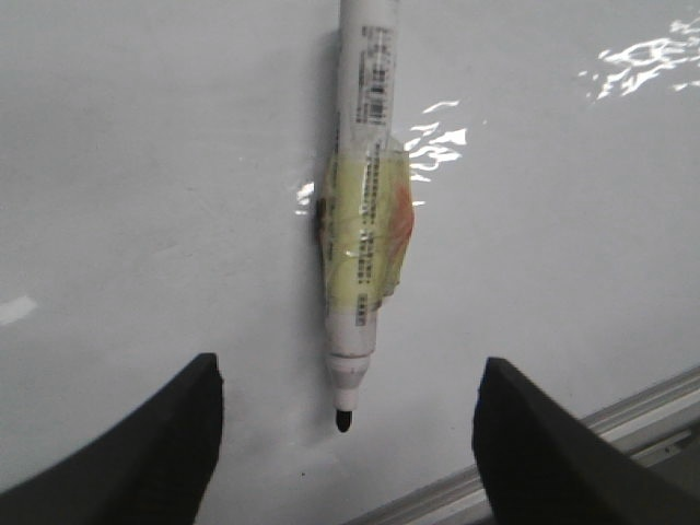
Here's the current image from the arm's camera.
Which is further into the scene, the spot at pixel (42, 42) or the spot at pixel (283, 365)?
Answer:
spot at pixel (283, 365)
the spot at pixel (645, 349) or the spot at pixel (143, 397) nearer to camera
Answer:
spot at pixel (143, 397)
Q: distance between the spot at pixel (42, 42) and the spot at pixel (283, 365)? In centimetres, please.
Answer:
11.9
